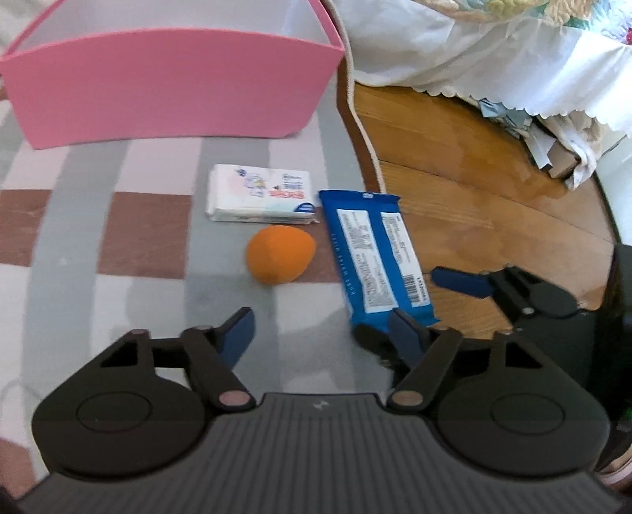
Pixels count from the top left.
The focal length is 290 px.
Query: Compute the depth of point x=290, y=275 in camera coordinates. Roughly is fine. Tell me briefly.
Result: Point x=290, y=275 is at a depth of 19 centimeters.
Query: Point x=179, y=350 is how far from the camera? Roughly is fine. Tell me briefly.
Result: In camera coordinates, point x=179, y=350 has a depth of 8 centimeters.
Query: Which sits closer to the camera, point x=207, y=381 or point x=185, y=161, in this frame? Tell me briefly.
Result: Of the two, point x=207, y=381 and point x=185, y=161, the one nearest the camera is point x=207, y=381.
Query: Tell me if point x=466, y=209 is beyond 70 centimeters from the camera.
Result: No.
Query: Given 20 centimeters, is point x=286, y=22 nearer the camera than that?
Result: No.
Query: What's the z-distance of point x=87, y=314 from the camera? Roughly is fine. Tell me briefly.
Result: In camera coordinates, point x=87, y=314 has a depth of 14 centimeters.
